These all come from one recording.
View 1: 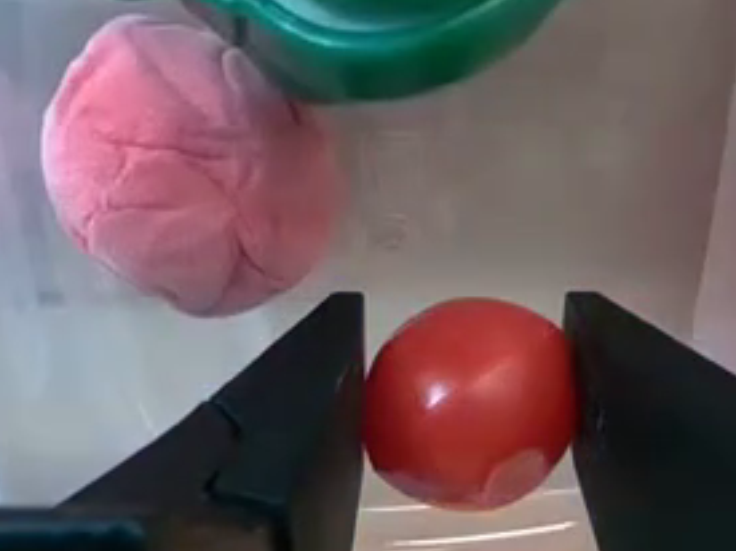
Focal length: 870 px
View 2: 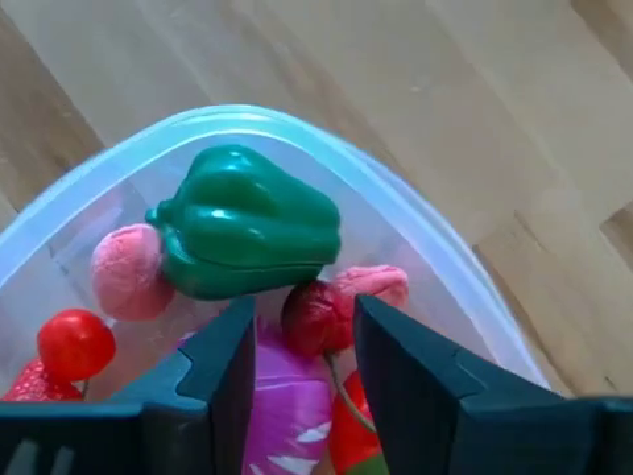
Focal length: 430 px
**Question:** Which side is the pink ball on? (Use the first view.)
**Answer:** Left.

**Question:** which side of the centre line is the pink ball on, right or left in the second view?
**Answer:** Left.

